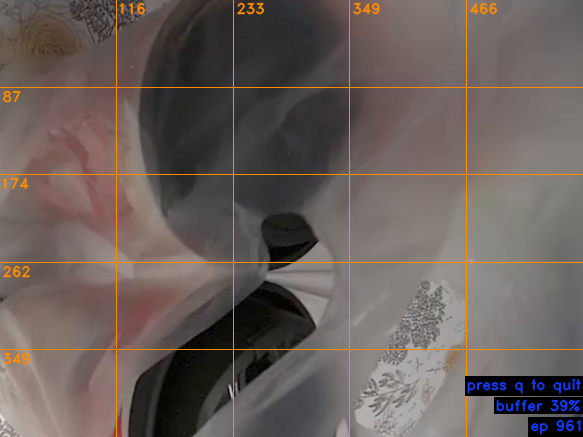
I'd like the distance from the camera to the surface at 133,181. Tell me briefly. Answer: About 19.2 cm from the camera.
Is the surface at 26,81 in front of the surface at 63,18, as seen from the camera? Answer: yes
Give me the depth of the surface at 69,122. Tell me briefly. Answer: 19.8 cm or so.
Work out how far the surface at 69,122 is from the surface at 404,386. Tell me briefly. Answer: Around 44.2 cm, point to point.
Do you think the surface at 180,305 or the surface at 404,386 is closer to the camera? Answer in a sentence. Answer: The nearer one is the surface at 180,305.
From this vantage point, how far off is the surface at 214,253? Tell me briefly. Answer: 17.4 cm or so.
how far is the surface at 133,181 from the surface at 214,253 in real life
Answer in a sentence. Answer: It comes to 4.0 cm.
